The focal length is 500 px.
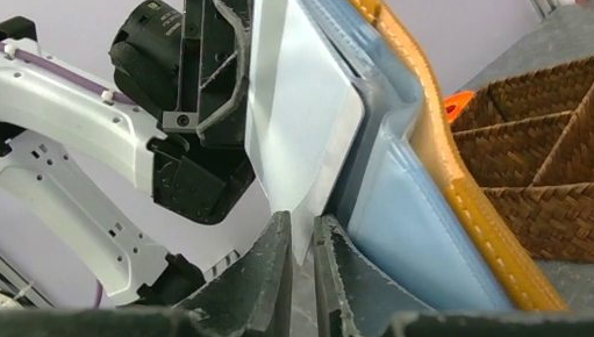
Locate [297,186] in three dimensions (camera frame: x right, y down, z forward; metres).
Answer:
(0.000, 0.005, 0.152)

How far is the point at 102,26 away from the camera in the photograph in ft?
2.530

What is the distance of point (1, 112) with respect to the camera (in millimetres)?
427

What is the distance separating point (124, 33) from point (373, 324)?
0.304 metres

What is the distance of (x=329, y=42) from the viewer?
0.115 meters

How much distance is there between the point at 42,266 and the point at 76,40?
0.366m

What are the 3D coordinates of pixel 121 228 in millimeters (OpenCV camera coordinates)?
(-179, 61, 518)

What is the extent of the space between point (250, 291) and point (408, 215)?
0.126 feet

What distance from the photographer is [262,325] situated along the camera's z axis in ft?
0.242

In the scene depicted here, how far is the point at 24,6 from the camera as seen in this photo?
0.747m

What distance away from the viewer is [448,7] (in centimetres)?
87.8

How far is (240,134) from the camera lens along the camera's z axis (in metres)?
0.225

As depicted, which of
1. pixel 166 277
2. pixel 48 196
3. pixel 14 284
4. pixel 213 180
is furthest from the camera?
pixel 14 284

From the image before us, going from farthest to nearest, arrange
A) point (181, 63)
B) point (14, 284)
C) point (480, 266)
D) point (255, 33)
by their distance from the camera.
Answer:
point (14, 284)
point (181, 63)
point (255, 33)
point (480, 266)

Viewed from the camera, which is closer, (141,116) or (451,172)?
(451,172)

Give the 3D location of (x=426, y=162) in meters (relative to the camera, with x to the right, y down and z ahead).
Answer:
(0.027, -0.001, 0.104)

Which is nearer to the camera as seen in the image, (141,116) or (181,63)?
(181,63)

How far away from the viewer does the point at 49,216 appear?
488 millimetres

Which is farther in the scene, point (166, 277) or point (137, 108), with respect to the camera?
point (166, 277)

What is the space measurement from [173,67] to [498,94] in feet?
1.255

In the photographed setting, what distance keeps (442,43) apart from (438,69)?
1.78 inches

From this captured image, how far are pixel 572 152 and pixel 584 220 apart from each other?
0.071m

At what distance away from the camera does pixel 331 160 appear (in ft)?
0.411
